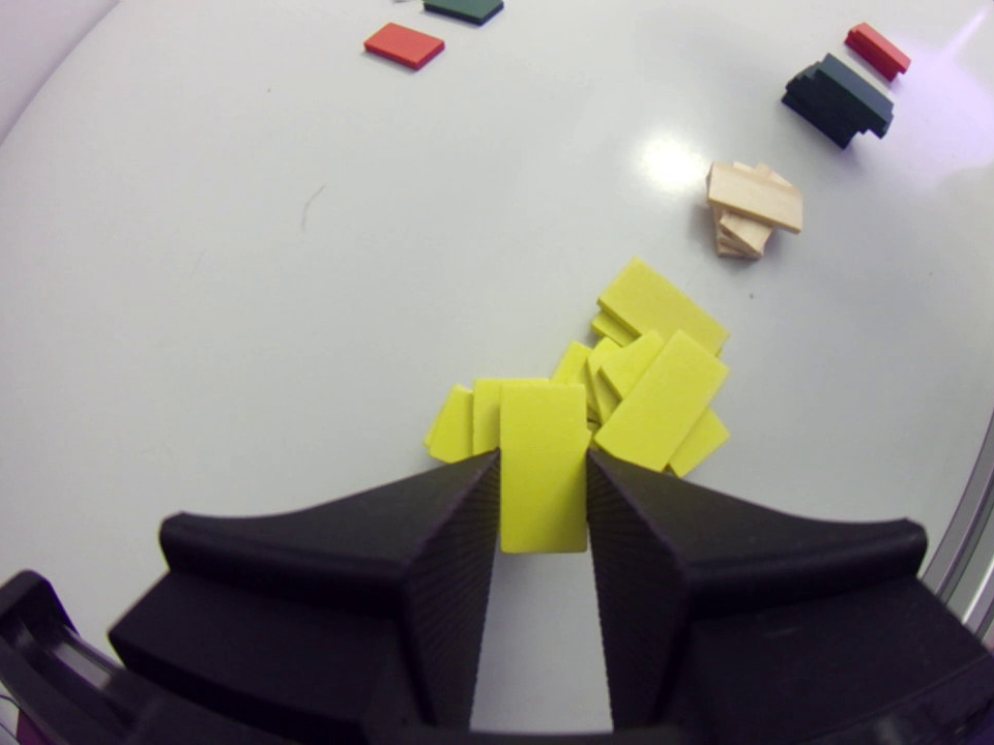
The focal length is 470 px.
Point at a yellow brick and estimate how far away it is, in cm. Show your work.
Location: (545, 433)
Opposite edges: (545, 385), (545, 552)
Span in the image = 552 − 385 = 167 px
Actual span ≈ 4.9 cm
Depth = focal length × actual span ÷ span in the image = 470 × 4.9 ÷ 167 = 13.8 cm
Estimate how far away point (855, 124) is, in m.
0.172
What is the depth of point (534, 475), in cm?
13.1
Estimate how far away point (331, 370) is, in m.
0.161
